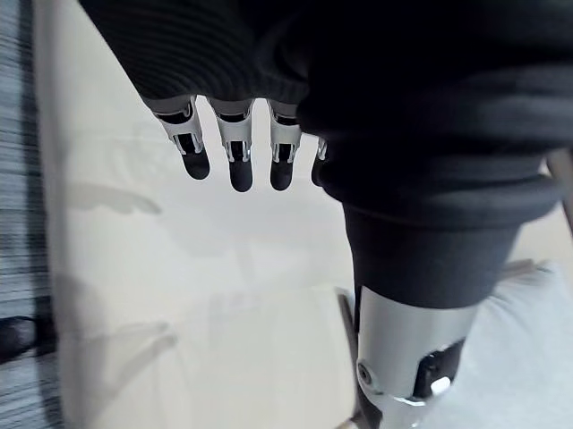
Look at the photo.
Find which of the point at (230, 361) and the point at (447, 364) lies farther from the camera. Format: JSON Answer: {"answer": "point at (230, 361)"}
Find which of the point at (425, 222) and the point at (514, 383) lies farther from the camera. Format: JSON Answer: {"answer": "point at (514, 383)"}
Find which of the point at (255, 92) and the point at (517, 121) lies farther from the camera. Format: JSON Answer: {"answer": "point at (255, 92)"}
So how far away from us is the point at (162, 97) in this picture in m? Format: JSON Answer: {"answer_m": 0.095}
